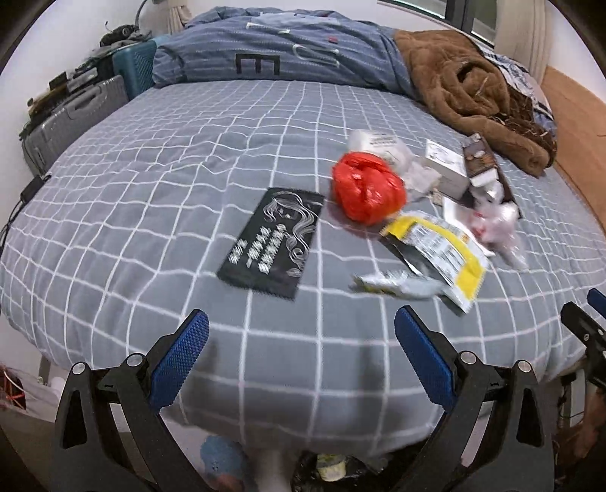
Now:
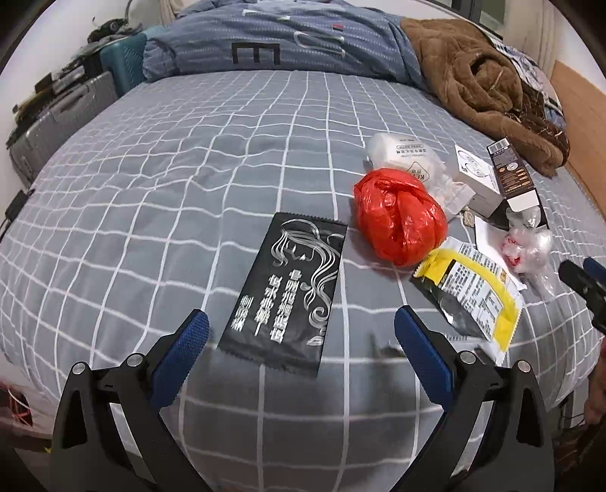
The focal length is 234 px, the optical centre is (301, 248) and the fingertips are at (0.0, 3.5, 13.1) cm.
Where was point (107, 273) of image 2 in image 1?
[126, 231]
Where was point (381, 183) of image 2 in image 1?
[350, 161]
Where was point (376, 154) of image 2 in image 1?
[353, 146]
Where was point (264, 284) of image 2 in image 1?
[256, 232]
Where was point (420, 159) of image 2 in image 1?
[390, 149]
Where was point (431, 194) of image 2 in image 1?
[397, 173]
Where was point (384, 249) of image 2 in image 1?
[352, 208]
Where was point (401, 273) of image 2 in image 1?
[370, 234]
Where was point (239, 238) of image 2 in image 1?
[239, 203]
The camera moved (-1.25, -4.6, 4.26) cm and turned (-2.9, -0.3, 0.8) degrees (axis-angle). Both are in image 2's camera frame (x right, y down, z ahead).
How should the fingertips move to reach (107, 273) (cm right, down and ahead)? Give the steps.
Same point in image 1: (126, 231)
Lens distortion: too large to triangulate
Depth ≈ 14.9 cm
Right of the camera ≈ -16.7 cm
Down from the camera ≈ 2.1 cm
From the fingertips = (right, down, depth) - fingertips = (-16.7, 2.1, 14.9) - (0.0, 3.5, 13.1) = (-16.7, -1.4, 1.8) cm
Between the fingers? no
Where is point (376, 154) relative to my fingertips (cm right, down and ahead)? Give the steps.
Same point in image 1: (353, 146)
Lens distortion: too large to triangulate
Depth ≈ 22.0 cm
Right of the camera ≈ 7.8 cm
Down from the camera ≈ -9.8 cm
From the fingertips = (right, down, depth) - fingertips = (7.8, -9.8, 22.0) - (0.0, 3.5, 13.1) = (7.8, -13.3, 8.9) cm
Between the fingers? no
